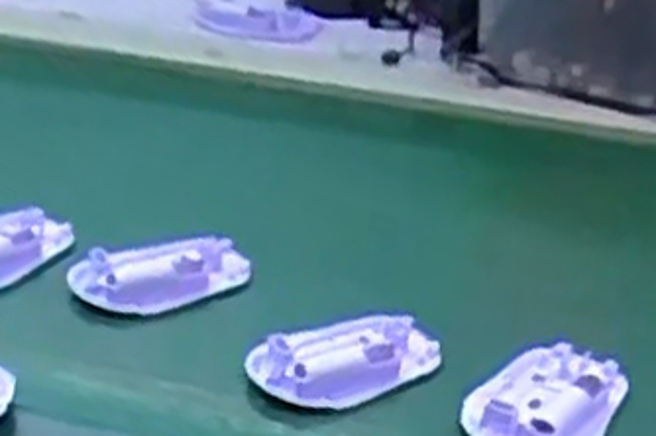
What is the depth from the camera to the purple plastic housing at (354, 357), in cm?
66.3
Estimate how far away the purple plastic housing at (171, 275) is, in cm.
72.0
